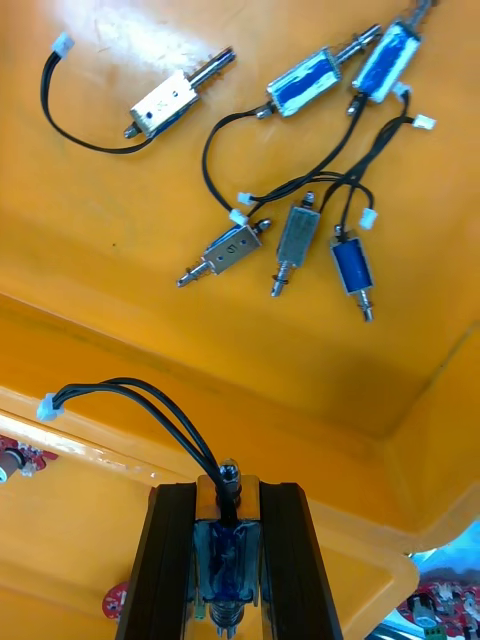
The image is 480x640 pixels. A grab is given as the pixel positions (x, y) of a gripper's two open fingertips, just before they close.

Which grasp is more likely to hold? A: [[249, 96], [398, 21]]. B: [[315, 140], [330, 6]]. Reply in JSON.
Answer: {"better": "B", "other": "blocked"}

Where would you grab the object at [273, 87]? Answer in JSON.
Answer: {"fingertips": [[273, 12], [338, 145]]}

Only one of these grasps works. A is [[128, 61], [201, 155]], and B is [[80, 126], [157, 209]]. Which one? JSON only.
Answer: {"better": "A", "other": "misses"}

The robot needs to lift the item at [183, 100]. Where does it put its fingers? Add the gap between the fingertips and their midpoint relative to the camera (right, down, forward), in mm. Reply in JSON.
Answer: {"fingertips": [[157, 60], [203, 134]], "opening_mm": 37, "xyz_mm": [-23, -100, 184]}

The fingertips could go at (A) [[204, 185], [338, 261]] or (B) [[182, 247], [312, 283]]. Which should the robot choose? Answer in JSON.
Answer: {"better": "B", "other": "blocked"}

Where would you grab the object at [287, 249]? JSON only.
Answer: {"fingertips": [[190, 259], [340, 188]]}

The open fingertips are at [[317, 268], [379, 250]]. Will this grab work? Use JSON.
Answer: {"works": true}

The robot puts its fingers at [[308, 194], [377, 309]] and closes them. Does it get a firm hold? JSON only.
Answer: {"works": false, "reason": "blocked"}

